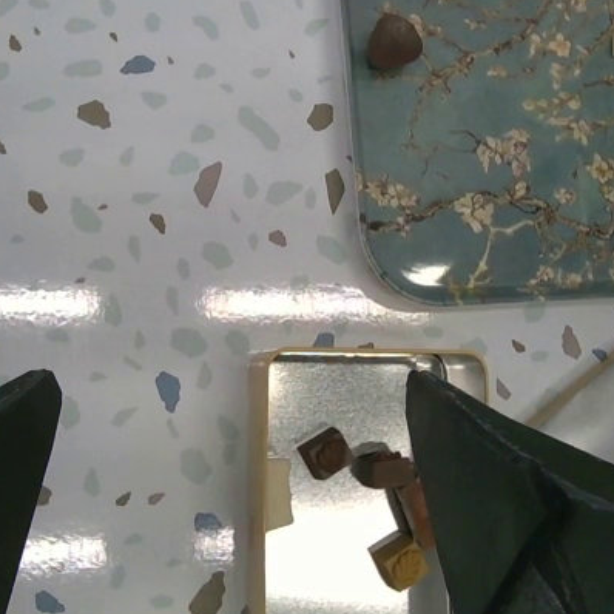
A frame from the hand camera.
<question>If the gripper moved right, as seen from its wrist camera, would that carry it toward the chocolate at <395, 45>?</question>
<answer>yes</answer>
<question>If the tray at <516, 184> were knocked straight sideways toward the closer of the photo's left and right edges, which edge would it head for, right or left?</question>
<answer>right</answer>
